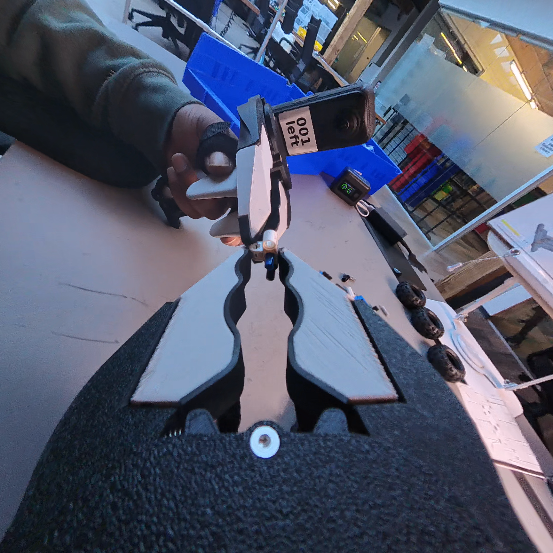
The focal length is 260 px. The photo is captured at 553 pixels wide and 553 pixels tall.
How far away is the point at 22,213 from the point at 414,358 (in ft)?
0.867

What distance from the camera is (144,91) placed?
0.727 feet

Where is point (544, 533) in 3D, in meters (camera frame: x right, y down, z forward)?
(0.309, 0.297, 0.307)

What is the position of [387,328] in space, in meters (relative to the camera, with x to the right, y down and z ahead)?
(0.036, 0.017, 0.085)

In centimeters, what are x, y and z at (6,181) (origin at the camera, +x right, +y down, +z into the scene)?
(-20.9, -7.3, 19.4)

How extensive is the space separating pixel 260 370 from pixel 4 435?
15.6 cm

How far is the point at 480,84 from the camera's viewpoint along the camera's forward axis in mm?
3896

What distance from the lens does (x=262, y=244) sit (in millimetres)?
133

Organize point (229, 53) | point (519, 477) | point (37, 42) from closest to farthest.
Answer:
point (37, 42) → point (519, 477) → point (229, 53)

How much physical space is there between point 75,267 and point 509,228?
0.609 meters

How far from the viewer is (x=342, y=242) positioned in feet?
1.591

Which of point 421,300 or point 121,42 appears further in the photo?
point 421,300

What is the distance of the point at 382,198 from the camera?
4.122m

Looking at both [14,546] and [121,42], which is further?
[121,42]

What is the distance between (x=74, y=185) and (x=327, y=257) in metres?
0.331

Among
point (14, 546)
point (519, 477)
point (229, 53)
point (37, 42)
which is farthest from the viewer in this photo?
point (229, 53)

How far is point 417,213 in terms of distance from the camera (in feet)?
15.347

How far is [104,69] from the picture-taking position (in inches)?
8.69

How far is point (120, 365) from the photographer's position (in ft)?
0.229

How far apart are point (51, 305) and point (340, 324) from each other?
184 millimetres

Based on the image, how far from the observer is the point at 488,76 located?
3881 millimetres

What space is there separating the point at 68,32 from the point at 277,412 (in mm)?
358
